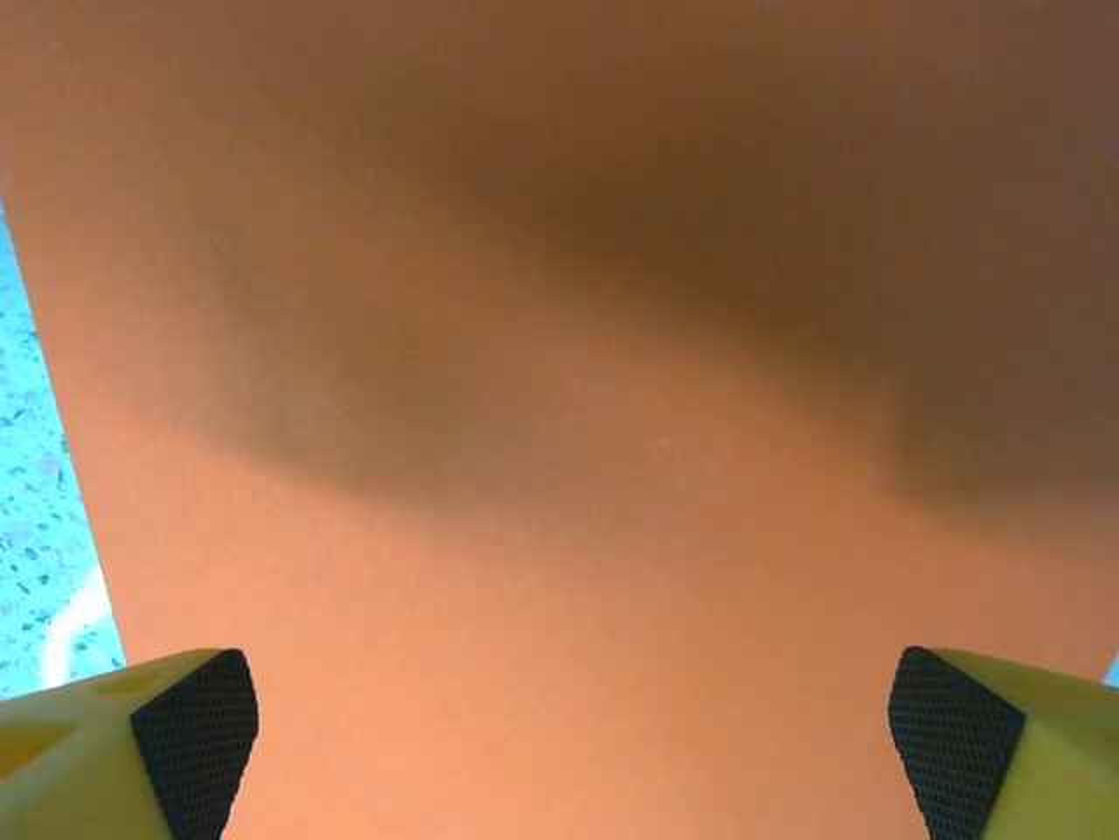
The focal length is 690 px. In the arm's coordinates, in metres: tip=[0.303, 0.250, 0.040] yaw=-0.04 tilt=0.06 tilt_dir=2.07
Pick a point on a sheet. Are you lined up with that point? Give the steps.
Sheet: at (560, 440)
Going straight down, the gripper lands at: (576, 552)
Gap right in the picture ≈ -0.002 m
Gap up in the picture ≈ 0.022 m
Picture right, in the arm's axes = (cos(yaw), sin(yaw)) = (cos(-0.04), sin(-0.04)) = (0.999, -0.040)
Picture up, in the arm's axes = (-sin(yaw), cos(yaw)) = (0.040, 0.999)
Move = gap right × picture right + gap up × picture up = -0.002 × (0.999, -0.040) + 0.022 × (0.040, 0.999) = (-0.001, 0.022) m
Goal = tip + move = (0.303, 0.250) + (-0.001, 0.022) = (0.302, 0.272) m
Distance to move = √((-0.001)² + 0.022²) = 0.022 m
Lined up (within 0.02 m)? 0.022 ≥ 0.02, so no
